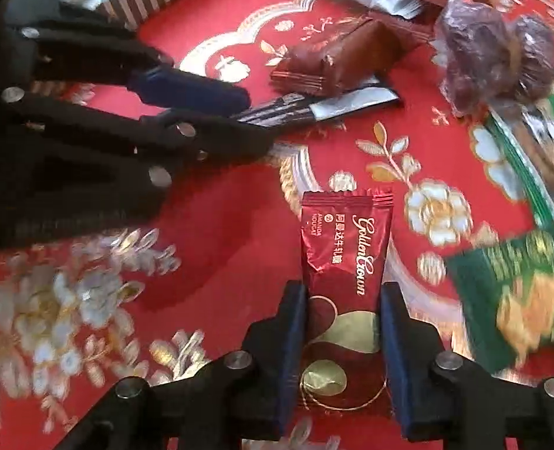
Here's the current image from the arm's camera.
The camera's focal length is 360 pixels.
Of pixel (497, 298) and pixel (191, 258), which lies nearer to the camera?
Answer:
pixel (497, 298)
How far is pixel (366, 131) to the maroon Golden Crown candy packet near (345, 271)? [inches] Just the number.
Answer:
2.9
Is it pixel (468, 127) or the maroon Golden Crown candy packet near (345, 271) that's closer to the camera?
Answer:
maroon Golden Crown candy packet near (345, 271)
Between pixel (260, 71) and pixel (497, 298), what's the distance? [inches] Just the number.
Answer:
6.3
Along the viewing direction, how far away is pixel (260, 71)? [inches] Just the number.
Answer:
7.3
how far is pixel (482, 210) from pixel (198, 392) in real life
[inches] Just the number.
Answer:
5.2
Can you tell how far pixel (198, 392) is from the camera? [inches] Just the number.
Answer:
2.8
What distance is there between pixel (468, 127) and pixel (191, 258)? [inches] Just the number.
Answer:
5.6
